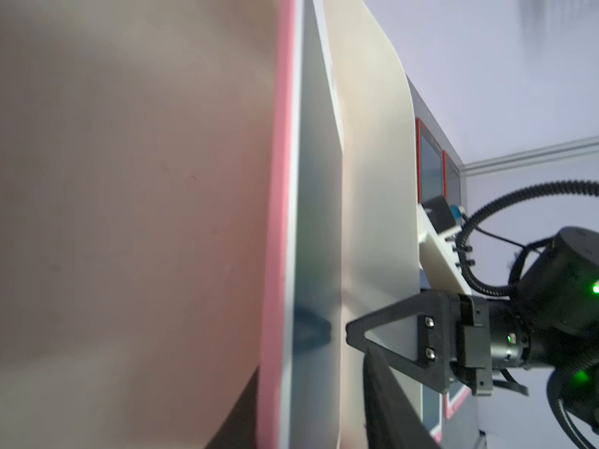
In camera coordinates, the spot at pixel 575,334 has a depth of 17.5 cm.
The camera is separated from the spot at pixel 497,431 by 65.4 cm.
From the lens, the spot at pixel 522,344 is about 18.7 cm away.
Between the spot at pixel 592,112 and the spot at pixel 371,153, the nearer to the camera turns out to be the spot at pixel 371,153.
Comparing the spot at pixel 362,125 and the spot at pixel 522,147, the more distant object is the spot at pixel 522,147.
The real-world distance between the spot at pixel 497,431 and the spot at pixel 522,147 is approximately 74.2 cm.
